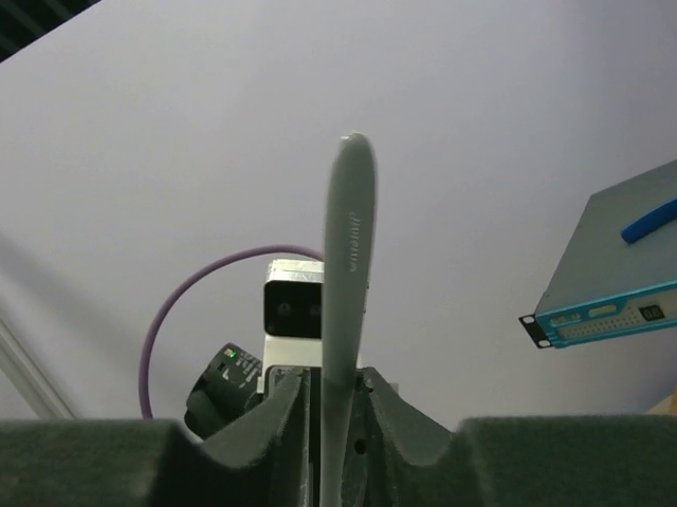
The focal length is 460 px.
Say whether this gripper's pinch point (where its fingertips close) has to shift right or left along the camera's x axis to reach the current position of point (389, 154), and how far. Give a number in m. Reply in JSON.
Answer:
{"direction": "right", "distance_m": 0.076}

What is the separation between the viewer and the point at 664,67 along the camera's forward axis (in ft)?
2.23

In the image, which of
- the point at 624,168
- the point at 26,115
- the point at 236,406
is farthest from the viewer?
the point at 624,168

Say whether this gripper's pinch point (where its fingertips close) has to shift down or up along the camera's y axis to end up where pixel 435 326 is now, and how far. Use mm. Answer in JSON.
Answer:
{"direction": "down", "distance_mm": 73}

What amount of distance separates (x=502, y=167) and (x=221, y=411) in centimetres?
54.0

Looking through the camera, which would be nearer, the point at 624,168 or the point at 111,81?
the point at 111,81

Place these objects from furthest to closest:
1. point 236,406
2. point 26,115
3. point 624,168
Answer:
point 624,168 → point 26,115 → point 236,406

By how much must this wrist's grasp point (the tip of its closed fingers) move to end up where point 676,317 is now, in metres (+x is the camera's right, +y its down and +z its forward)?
(0.285, 0.016, 0.233)

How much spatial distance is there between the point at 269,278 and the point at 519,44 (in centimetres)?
59.9

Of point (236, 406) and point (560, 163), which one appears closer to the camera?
point (236, 406)

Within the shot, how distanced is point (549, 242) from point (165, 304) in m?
0.56

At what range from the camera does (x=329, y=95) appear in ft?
2.15

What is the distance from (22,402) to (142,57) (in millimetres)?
561

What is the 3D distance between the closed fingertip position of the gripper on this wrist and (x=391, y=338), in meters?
0.55

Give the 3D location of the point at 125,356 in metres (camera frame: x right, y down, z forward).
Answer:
(-0.310, 0.150, 0.664)

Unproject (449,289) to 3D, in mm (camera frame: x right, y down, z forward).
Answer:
(165, 55, 684)

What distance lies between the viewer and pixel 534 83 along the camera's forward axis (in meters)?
0.67

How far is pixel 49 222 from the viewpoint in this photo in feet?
2.12

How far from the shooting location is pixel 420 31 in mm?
657

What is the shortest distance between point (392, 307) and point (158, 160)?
0.40 meters

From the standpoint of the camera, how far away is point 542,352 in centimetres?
69.8

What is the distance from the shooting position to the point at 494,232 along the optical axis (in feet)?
2.24

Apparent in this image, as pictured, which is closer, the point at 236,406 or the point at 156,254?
the point at 236,406

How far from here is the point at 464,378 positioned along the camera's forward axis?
0.69 meters

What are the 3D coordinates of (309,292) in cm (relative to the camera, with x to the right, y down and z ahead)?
(-1.6, 2.2, 26.0)

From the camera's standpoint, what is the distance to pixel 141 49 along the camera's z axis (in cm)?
63.7

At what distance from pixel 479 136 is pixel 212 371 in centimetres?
52.4
